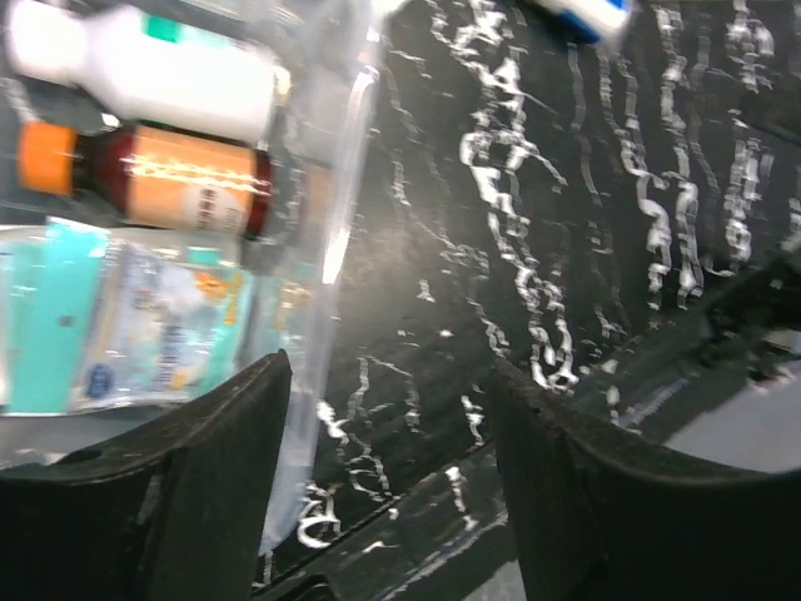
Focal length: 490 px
Is the white bottle seen at (159, 69) positioned to the right of the end effector? (Y/N)
N.
Given the location of the orange-capped brown bottle seen at (170, 180), what camera-frame translation (left/right, up/down, forward/back) would bring the white bottle seen at (159, 69) to it?
Right by 0.00 metres, down by 0.04 metres, forward by 0.01 metres.
